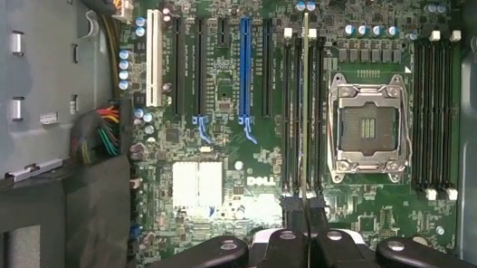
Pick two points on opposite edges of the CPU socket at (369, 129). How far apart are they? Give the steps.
Actual size ≈ 8.4 cm
Edge pixels: (369, 84), (369, 173)
Apparent size = 173 - 84 = 89 px
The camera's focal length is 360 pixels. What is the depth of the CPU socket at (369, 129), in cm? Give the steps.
Depth = focal length * actual size / apparent size = 360 * 8.4 / 89 = 34.0 cm
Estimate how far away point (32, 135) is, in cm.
21.9
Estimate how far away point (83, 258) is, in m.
0.233
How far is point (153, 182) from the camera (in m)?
0.329
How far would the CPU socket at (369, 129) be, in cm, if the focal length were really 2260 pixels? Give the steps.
Depth = focal length * actual size / apparent size = 2260 * 8.4 / 89 = 213.3 cm
